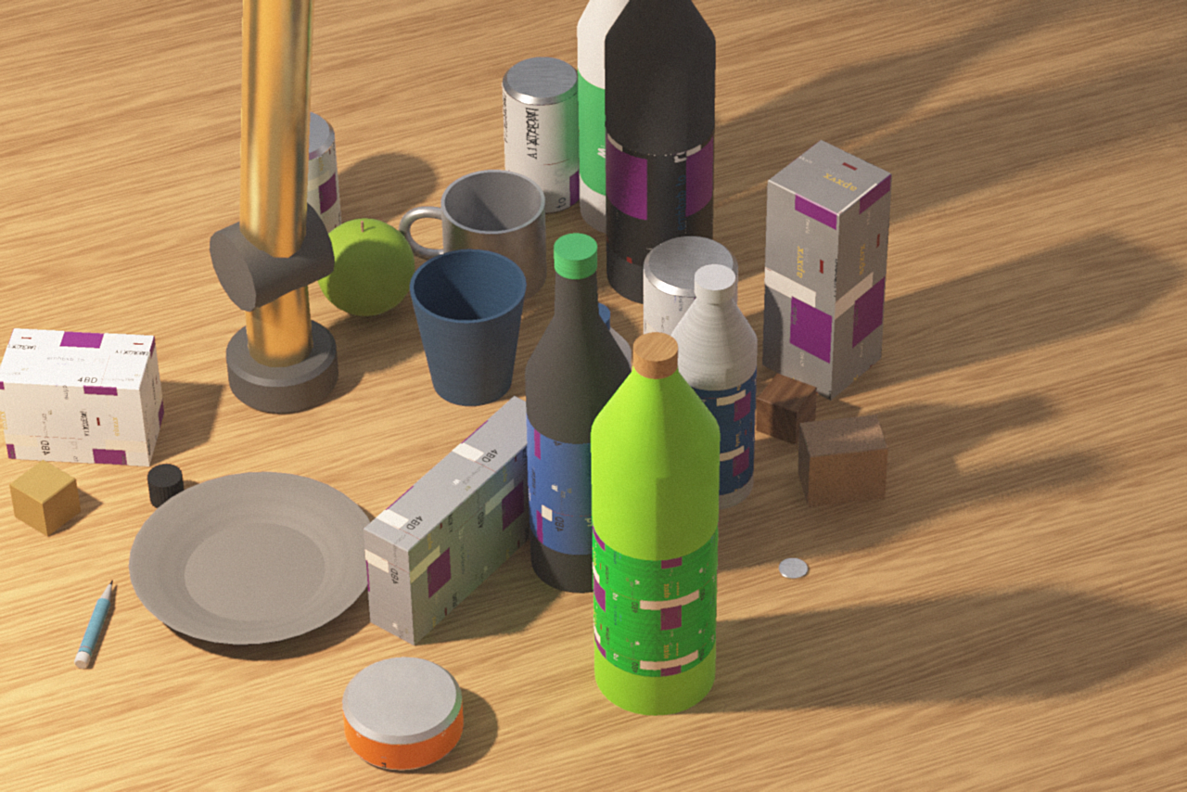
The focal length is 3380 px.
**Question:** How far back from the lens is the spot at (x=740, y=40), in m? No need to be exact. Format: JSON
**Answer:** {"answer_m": 3.1}

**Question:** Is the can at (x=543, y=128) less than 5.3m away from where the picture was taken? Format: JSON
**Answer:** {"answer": true}

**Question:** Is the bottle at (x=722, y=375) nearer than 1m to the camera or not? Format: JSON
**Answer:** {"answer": false}

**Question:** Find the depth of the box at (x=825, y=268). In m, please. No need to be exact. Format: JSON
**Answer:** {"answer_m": 2.6}

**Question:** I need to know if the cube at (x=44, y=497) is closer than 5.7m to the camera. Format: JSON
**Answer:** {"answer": true}

